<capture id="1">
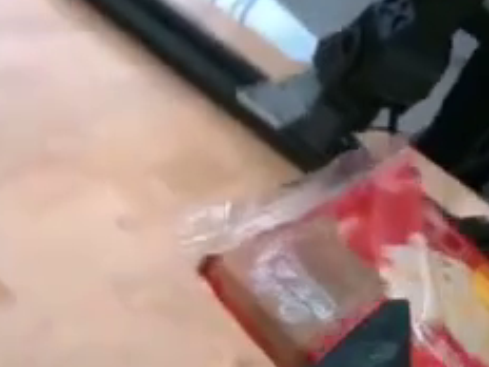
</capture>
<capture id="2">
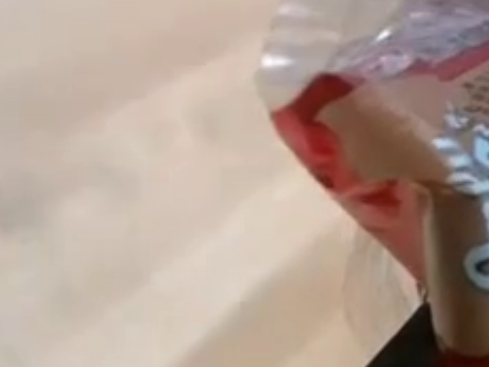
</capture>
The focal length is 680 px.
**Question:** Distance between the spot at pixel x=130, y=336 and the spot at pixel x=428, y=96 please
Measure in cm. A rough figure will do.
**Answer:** around 34 cm

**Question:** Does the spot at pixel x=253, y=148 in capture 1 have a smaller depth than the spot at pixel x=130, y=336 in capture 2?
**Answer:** no

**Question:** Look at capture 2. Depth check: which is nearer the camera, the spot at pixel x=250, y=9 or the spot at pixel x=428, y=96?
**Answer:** the spot at pixel x=428, y=96

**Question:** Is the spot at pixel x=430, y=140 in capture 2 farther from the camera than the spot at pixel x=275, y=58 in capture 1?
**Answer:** no

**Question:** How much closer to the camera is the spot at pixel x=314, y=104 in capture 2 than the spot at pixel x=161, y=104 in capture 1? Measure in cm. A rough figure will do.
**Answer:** 56 cm

